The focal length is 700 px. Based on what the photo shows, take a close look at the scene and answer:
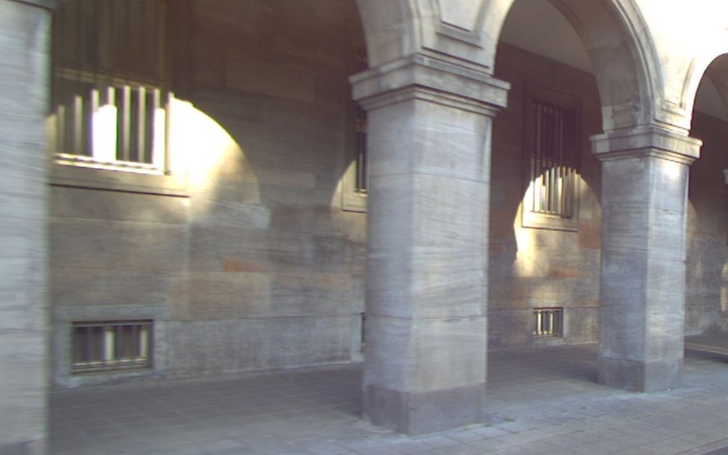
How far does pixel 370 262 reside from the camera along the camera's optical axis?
6.40m

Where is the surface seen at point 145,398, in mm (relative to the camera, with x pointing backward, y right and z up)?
(-7102, -2090, -1610)

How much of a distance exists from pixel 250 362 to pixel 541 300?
5436 mm

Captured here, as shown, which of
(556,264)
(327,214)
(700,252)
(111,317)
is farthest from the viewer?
(700,252)

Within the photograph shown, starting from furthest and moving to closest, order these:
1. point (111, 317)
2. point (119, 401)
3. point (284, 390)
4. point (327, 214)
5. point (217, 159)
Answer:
point (327, 214)
point (217, 159)
point (111, 317)
point (284, 390)
point (119, 401)

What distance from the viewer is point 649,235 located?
26.3ft

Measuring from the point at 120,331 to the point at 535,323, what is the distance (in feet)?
22.5

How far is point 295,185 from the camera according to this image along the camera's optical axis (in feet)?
30.4

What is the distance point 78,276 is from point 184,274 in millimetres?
1093

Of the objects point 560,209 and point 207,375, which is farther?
point 560,209

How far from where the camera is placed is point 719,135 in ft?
51.3

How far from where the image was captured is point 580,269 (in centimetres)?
1254

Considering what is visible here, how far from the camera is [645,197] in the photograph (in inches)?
317

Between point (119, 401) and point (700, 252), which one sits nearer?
point (119, 401)

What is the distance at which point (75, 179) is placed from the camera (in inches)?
306

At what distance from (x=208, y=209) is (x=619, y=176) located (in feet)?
16.2

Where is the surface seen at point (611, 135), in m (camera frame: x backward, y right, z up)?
(-8.40, 3.05, 1.11)

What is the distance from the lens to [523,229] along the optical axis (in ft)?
38.4

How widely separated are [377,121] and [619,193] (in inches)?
143

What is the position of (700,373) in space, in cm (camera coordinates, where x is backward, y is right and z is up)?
(-920, 473, -197)

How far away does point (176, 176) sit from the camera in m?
8.42

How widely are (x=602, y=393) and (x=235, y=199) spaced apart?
4868mm

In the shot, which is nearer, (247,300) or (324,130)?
(247,300)
